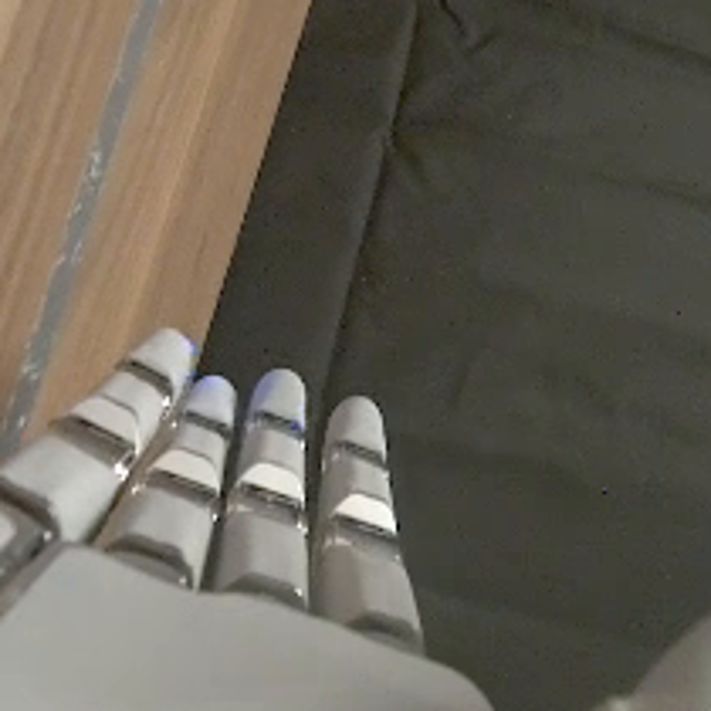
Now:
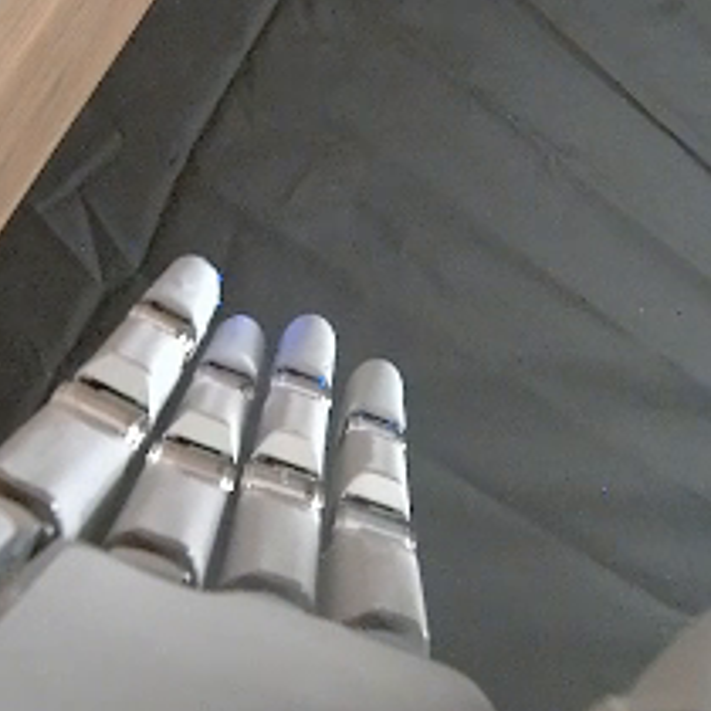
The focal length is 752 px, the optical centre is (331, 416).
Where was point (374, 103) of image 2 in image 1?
[528, 246]
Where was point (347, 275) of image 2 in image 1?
[554, 465]
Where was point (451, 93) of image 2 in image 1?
[621, 196]
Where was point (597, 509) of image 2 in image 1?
out of view
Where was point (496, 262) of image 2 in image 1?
out of view
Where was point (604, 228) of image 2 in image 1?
out of view
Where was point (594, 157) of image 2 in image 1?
out of view
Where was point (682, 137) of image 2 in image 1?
out of view
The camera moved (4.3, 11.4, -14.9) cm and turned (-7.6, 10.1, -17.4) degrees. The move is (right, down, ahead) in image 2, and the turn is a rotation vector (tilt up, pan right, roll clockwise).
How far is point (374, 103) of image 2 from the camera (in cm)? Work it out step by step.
Match in image 1: (528, 246)
Lens distortion: small, but non-square pixels can throw off triangulation
Estimated depth ≈ 67.2 cm
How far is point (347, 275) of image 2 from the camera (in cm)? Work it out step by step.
Match in image 1: (554, 465)
Lens distortion: small, but non-square pixels can throw off triangulation
Estimated depth ≈ 69.1 cm
